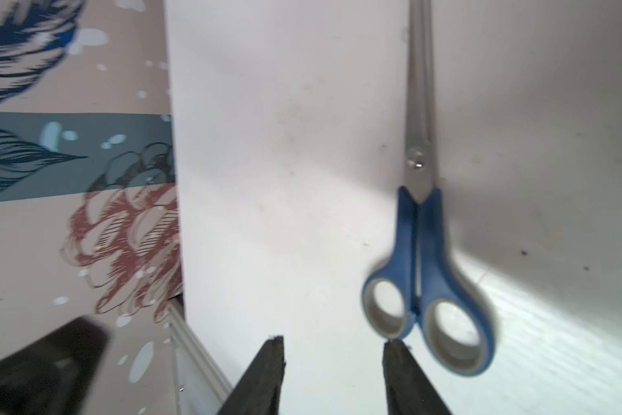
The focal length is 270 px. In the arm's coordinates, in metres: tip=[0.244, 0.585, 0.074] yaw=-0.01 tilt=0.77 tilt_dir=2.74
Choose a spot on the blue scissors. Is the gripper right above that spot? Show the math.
Blue scissors: at (424, 251)
Where the gripper would land: (398, 294)
Gap right in the image ≈ 0.013 m
Gap up in the image ≈ 0.025 m
Image right, in the arm's axes = (cos(yaw), sin(yaw)) = (cos(-0.01), sin(-0.01)) = (1.000, -0.010)
Image up, in the arm's axes = (-sin(yaw), cos(yaw)) = (0.010, 1.000)
Move = gap right × image right + gap up × image up = 0.013 × (1.000, -0.010) + 0.025 × (0.010, 1.000) = (0.013, 0.025) m
New position = tip + move = (0.244, 0.585) + (0.013, 0.025) = (0.257, 0.610) m
Distance to move = √(0.013² + 0.025²) = 0.028 m
Lined up (within 0.02 m)? 0.028 ≥ 0.02, so no
